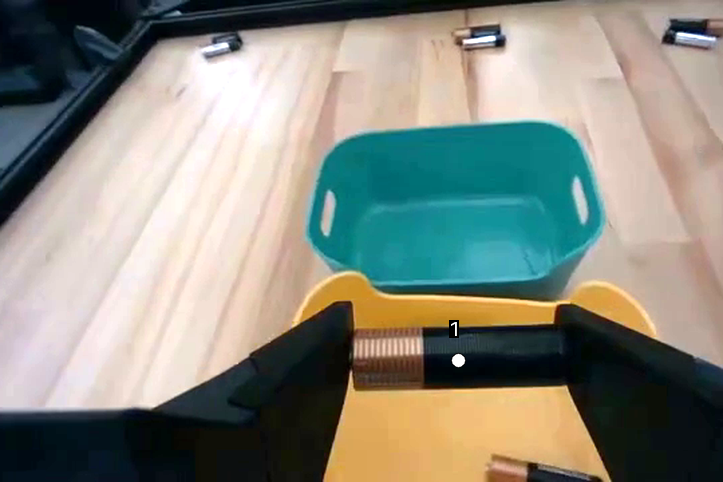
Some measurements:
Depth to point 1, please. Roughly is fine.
9cm.
